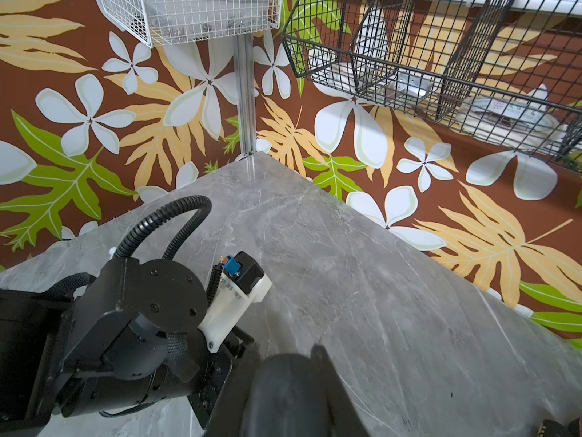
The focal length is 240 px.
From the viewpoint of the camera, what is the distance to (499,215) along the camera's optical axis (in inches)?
16.42

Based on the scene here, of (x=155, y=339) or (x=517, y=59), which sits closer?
(x=155, y=339)

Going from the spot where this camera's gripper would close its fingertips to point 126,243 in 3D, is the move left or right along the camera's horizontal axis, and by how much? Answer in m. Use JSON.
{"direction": "left", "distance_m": 0.112}

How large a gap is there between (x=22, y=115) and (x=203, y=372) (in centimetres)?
48.4

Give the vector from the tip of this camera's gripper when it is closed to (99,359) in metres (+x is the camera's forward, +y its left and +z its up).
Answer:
(0.061, 0.123, -0.036)

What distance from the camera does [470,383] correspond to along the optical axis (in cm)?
36.0

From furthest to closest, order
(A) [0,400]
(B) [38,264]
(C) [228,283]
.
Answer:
(B) [38,264], (C) [228,283], (A) [0,400]

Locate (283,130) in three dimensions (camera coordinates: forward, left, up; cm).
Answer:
(67.0, 2.1, 22.4)

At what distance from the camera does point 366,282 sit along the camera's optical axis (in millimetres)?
461

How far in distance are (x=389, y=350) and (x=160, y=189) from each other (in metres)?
0.61

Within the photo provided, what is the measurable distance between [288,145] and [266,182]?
0.12 m

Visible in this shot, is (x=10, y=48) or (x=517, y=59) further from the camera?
(x=10, y=48)

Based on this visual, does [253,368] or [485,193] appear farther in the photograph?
[485,193]

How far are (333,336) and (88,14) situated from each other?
62.6cm

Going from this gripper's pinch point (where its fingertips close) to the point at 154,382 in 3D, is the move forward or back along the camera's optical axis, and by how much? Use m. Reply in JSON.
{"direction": "forward", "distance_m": 0.103}

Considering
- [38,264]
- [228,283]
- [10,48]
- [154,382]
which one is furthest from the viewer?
[38,264]

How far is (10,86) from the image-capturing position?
1.178 ft

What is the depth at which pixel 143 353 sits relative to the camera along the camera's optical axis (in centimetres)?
15.9

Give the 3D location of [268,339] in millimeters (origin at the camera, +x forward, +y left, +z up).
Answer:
(379, 35, -174)

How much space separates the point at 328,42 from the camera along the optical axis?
18.22 inches

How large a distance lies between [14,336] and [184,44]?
0.56 meters

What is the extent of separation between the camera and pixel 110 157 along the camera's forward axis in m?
0.51

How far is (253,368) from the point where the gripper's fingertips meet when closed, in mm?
21

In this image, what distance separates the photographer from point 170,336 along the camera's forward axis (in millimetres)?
154

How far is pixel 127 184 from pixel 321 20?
528 mm

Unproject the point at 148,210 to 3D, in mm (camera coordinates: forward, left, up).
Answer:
(550, 328, 18)

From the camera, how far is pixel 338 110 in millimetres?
530
